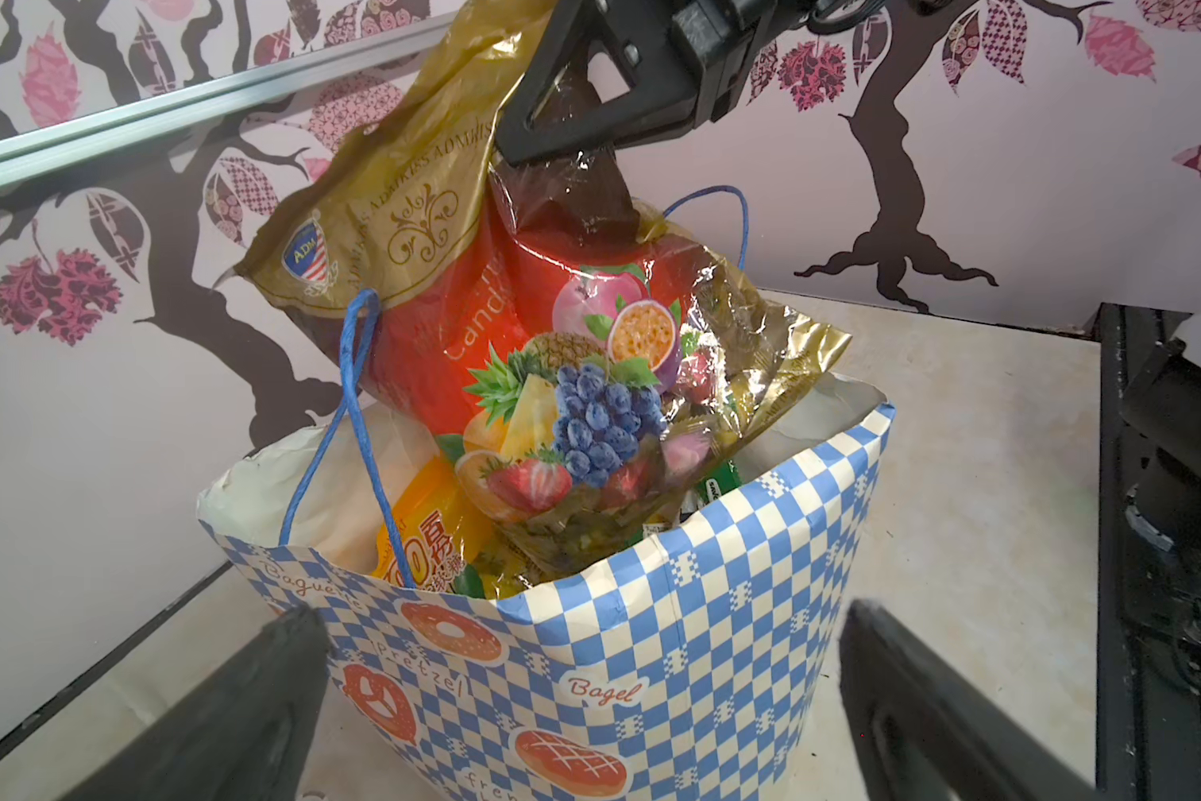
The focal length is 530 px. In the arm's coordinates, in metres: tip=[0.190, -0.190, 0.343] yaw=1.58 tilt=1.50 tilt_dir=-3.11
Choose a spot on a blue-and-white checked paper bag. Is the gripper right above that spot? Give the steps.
Blue-and-white checked paper bag: at (596, 701)
Going straight down, the gripper lands: below the picture
Error right in the picture ≈ -0.016 m
Error up in the picture ≈ 0.040 m
Picture right, in the arm's axes = (cos(yaw), sin(yaw)) = (cos(1.58), sin(1.58)) = (-0.009, 1.000)
Picture up, in the arm's axes = (-sin(yaw), cos(yaw)) = (-1.000, -0.009)
Move = error right · picture right + error up · picture up = -0.016 · (-0.009, 1.000) + 0.040 · (-1.000, -0.009) = (-0.040, -0.016) m
Goal = tip + move = (0.190, -0.190) + (-0.040, -0.016) = (0.150, -0.206) m
Distance to move = √((-0.040)² + (-0.016)²) = 0.043 m
Lined up (within 0.02 m)? 0.043 ≥ 0.02, so no
